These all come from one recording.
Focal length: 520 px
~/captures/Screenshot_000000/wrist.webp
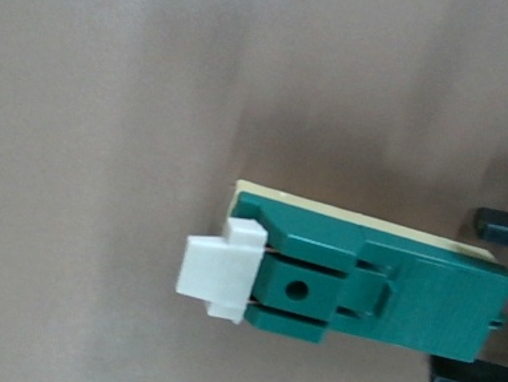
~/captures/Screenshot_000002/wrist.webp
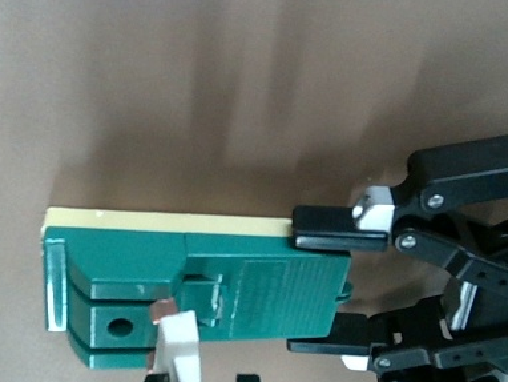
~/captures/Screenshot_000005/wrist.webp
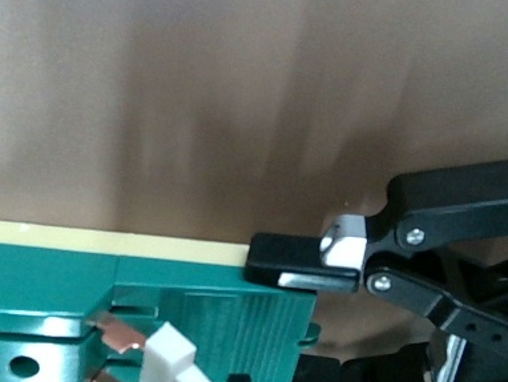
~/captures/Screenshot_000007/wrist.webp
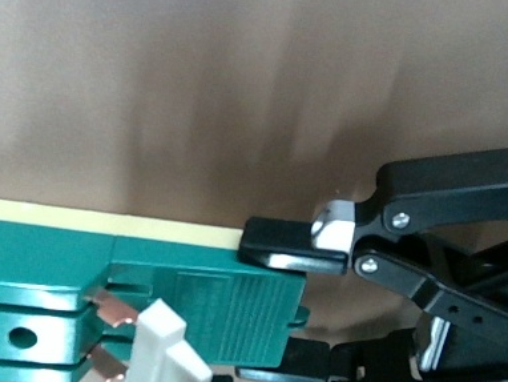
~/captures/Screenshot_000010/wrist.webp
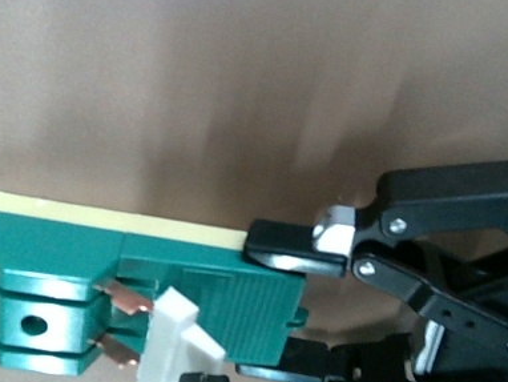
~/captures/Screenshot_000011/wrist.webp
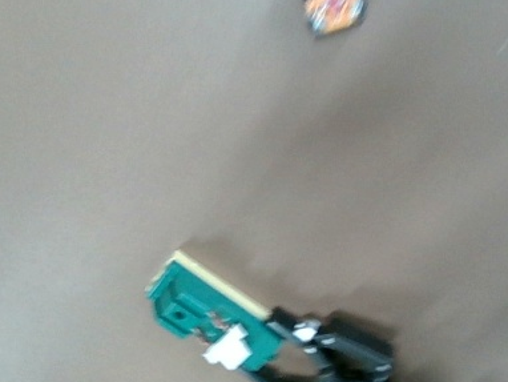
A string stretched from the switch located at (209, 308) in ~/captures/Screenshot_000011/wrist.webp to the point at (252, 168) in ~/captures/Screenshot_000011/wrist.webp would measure 4.6 inches.
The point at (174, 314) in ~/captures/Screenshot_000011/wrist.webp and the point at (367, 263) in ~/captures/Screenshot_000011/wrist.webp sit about 6.4 inches from each other.
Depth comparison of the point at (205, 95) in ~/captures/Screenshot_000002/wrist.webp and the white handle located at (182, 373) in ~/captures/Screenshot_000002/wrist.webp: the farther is the point at (205, 95) in ~/captures/Screenshot_000002/wrist.webp.
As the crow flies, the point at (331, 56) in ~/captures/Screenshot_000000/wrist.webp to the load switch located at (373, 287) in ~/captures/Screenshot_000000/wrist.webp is 3.7 inches.
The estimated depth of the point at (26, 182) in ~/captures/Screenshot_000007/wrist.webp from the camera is 7.0 inches.
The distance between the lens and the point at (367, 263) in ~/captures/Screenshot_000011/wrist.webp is 16.7 inches.
